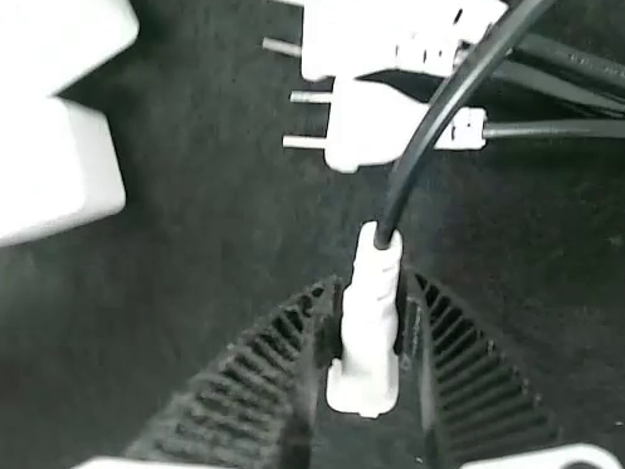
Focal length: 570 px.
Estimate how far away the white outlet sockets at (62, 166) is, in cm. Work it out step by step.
True size ≈ 3.4 cm
Endpoints: (62, 101), (62, 230)
Apparent size = 230 − 101 = 129 px
Depth = focal length × true size ÷ apparent size = 570 × 3.4 ÷ 129 = 15.0 cm
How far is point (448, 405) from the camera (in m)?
0.093
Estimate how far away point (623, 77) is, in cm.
12.7
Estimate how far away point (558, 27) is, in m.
0.146
